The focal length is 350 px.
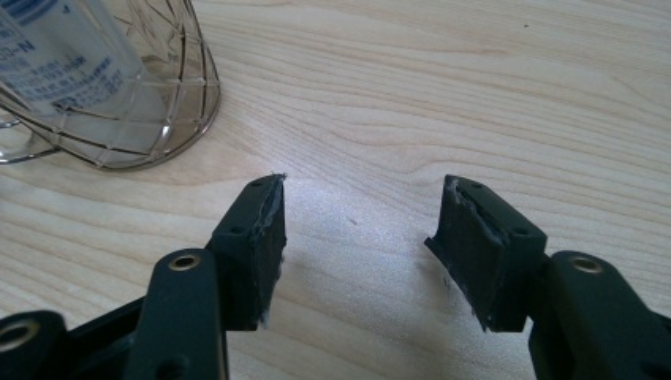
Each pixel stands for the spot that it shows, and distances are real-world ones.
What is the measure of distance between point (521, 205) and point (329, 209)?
6.7cm

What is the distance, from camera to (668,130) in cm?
13.2

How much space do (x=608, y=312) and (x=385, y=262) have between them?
0.07 metres

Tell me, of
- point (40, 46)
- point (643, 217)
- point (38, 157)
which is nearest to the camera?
point (40, 46)

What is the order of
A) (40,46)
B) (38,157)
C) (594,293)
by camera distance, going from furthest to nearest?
1. (38,157)
2. (40,46)
3. (594,293)

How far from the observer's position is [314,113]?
14.6 centimetres

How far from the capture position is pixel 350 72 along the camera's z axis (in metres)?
0.16

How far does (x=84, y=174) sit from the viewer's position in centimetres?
13.7

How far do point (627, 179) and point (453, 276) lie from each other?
0.08m

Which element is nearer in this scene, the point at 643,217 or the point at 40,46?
the point at 40,46

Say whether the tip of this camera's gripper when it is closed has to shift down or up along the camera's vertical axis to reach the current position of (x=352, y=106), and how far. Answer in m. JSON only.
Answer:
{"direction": "up", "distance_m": 0.042}

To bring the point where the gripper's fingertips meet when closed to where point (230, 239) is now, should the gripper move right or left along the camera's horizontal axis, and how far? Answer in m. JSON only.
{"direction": "left", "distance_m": 0.030}

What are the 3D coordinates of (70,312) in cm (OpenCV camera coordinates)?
(-8.6, 4.0, 11.0)

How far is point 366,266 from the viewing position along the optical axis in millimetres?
113

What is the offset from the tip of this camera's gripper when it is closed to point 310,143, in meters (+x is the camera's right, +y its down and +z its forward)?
(-0.018, -0.025, 0.026)

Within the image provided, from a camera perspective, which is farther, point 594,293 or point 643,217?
point 643,217

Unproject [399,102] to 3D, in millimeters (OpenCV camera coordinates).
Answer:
(28, -37, 146)

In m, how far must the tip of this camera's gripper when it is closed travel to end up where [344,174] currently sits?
0.02

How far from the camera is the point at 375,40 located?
167 millimetres

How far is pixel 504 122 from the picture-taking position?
138mm

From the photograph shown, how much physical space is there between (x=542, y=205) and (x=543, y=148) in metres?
0.03

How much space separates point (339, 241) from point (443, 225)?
0.114ft

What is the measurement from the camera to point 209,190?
130mm

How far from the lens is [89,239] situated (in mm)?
123

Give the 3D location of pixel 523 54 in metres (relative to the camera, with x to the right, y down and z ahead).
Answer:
(0.086, -0.062, 0.157)

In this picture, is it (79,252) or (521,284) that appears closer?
(521,284)

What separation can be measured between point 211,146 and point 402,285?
92 millimetres
